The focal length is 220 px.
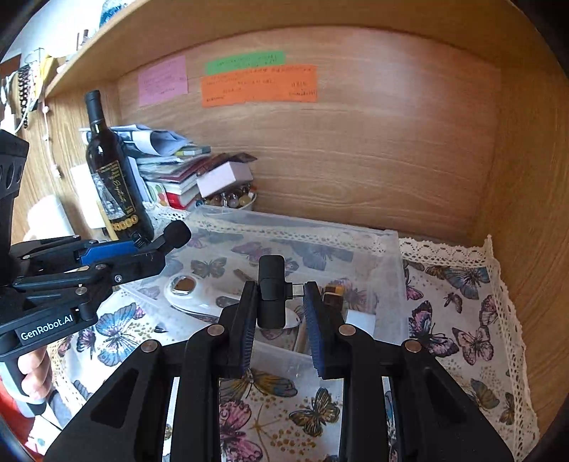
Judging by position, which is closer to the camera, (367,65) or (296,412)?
(296,412)

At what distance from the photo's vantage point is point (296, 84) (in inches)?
10.85

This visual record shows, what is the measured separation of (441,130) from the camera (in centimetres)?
23.7

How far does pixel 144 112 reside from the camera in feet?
1.198

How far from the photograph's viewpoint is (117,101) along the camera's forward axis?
0.349 metres

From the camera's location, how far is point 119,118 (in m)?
0.378

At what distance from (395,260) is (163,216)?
0.363 meters

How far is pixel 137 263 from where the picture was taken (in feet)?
0.382

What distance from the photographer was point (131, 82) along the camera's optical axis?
321 mm

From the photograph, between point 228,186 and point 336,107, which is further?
point 228,186

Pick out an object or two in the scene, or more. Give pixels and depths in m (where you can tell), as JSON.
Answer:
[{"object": "butterfly-print cloth", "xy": [455, 320], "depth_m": 0.187}, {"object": "black receiver", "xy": [271, 291], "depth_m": 0.115}, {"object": "box", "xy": [395, 284]}]

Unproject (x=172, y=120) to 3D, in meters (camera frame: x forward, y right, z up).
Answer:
(0.365, -0.219, 0.236)

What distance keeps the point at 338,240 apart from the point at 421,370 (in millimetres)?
272

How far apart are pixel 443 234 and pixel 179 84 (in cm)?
57.6

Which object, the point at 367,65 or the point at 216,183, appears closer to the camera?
the point at 367,65

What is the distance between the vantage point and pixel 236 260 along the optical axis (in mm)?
301

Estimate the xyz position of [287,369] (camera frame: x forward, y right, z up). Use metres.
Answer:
(0.177, 0.007, -0.123)

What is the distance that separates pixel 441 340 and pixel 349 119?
32.2 centimetres
